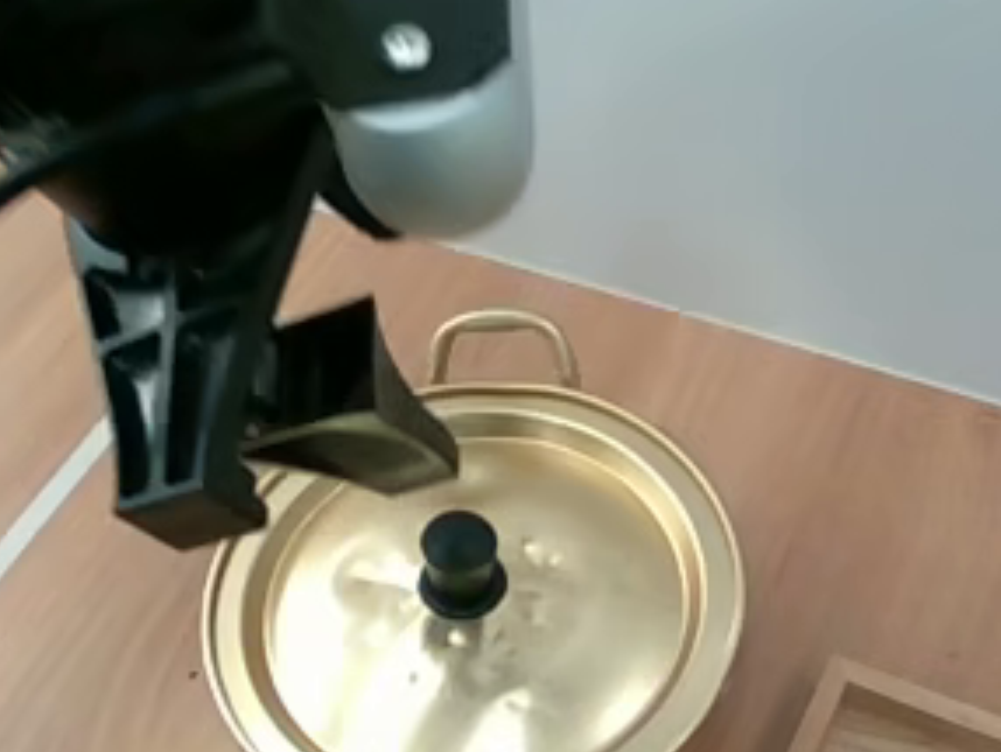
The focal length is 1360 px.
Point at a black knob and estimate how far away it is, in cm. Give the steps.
Location: (467, 582)
Endpoints: (462, 512), (462, 617)
Size in pixels = 617 - 512 = 105 px
True size ≈ 3.3 cm
Depth = focal length × true size / size in pixels = 1360 × 3.3 / 105 = 42.7 cm
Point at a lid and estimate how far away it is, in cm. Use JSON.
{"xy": [481, 652], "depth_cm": 40.9}
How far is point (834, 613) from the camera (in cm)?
48.9
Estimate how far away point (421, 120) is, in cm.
18.9
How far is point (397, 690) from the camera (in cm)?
40.8
